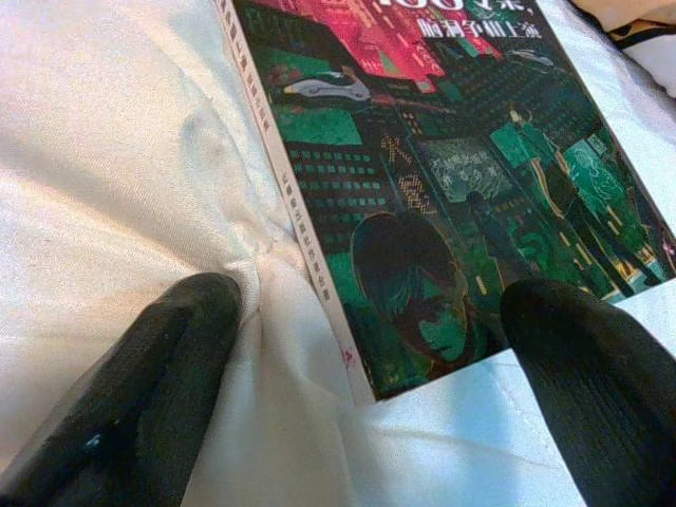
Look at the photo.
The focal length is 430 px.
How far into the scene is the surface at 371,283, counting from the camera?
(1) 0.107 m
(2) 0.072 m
(1) 0.107 m
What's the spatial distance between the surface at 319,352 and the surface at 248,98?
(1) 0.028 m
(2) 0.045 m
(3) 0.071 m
(3) 0.071 m
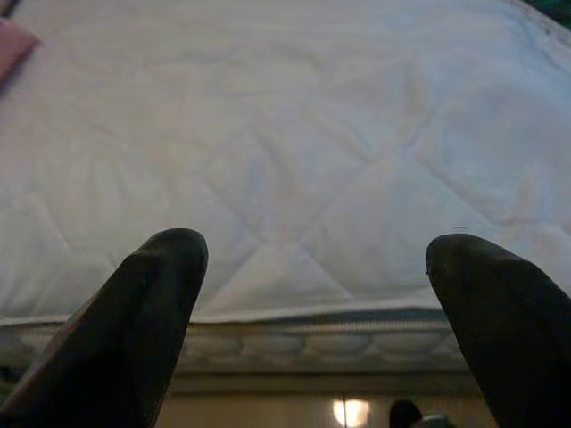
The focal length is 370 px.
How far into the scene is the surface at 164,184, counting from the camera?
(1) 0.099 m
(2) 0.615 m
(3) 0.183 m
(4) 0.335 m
(4) 0.335 m
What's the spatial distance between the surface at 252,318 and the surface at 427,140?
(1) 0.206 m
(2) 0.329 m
(1) 0.206 m
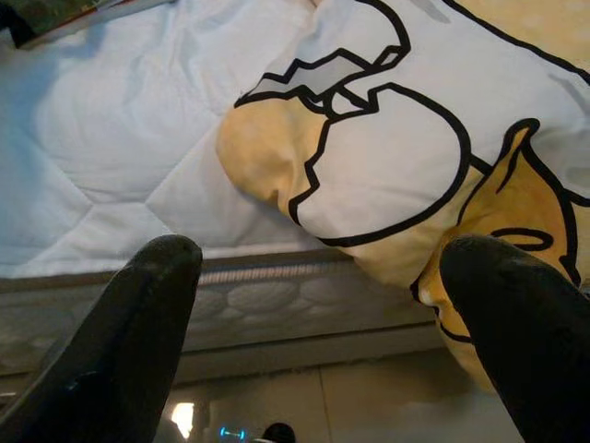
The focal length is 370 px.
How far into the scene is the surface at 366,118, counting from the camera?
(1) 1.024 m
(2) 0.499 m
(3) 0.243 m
(3) 0.243 m
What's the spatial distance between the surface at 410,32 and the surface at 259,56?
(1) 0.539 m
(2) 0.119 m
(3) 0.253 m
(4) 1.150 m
(2) 0.119 m
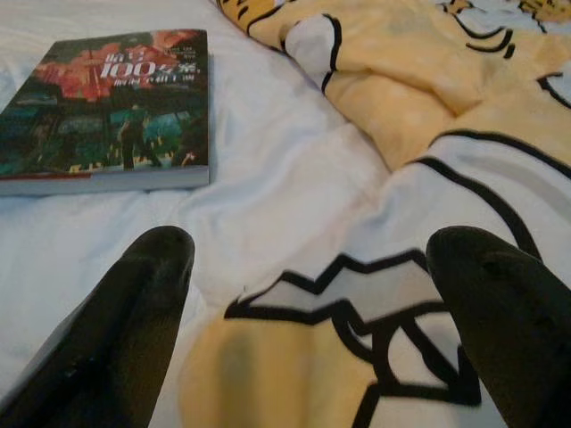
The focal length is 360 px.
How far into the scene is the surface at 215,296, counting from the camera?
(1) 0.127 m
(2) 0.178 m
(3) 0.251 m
(2) 0.178 m
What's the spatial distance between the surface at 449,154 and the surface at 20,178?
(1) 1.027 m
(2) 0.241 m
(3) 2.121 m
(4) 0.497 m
(2) 0.241 m
